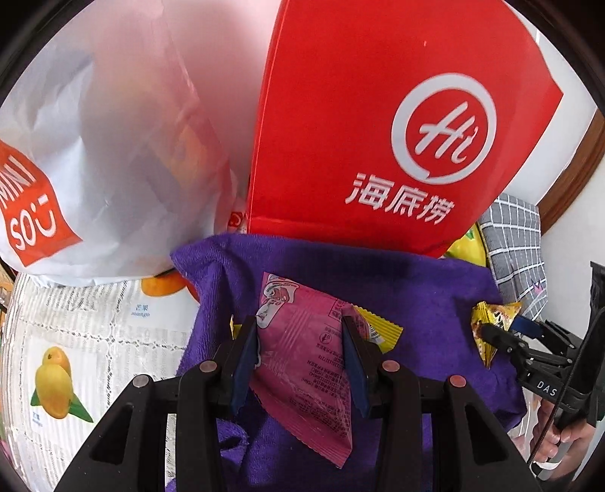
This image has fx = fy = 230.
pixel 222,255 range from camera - 15.4 centimetres
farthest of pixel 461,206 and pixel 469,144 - pixel 461,206
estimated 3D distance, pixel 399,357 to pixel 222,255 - 16.7 centimetres
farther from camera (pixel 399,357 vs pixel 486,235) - pixel 486,235
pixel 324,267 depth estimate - 19.0 centimetres
